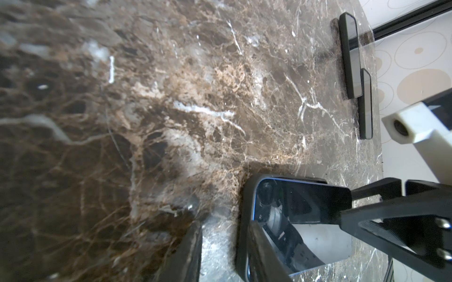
The black phone case located at column 342, row 21 is positioned to the gripper's right.
Along the gripper's pointing direction, the black phone case located at column 342, row 21 lies ahead of the fingertips by 290mm.
In tool coordinates, the vertical delta from the gripper's pointing axis to the black phone case located at column 342, row 21 is 143mm up.
